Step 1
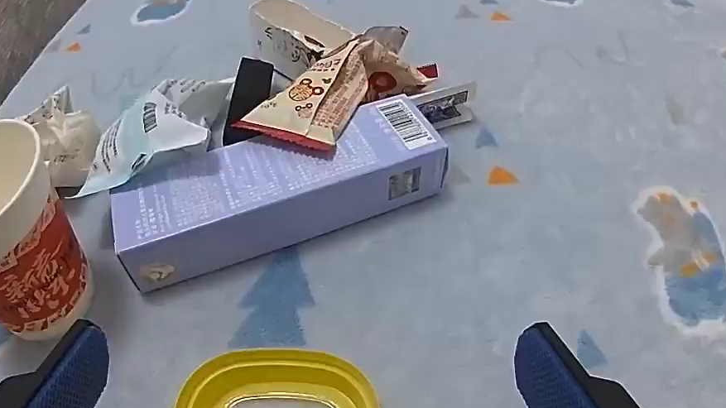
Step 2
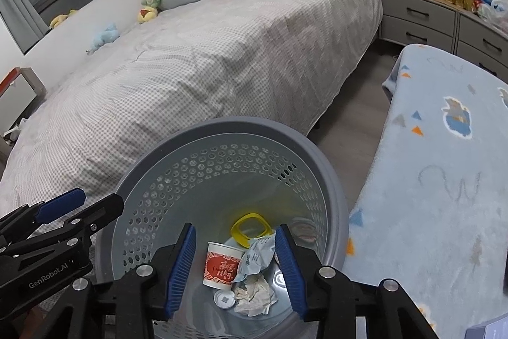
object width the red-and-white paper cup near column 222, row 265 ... 0.057 m
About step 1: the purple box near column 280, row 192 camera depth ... 0.208 m
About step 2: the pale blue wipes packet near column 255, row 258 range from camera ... 0.355 m
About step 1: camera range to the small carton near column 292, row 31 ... 0.290 m
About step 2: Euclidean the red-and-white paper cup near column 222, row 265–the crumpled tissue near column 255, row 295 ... 0.078 m
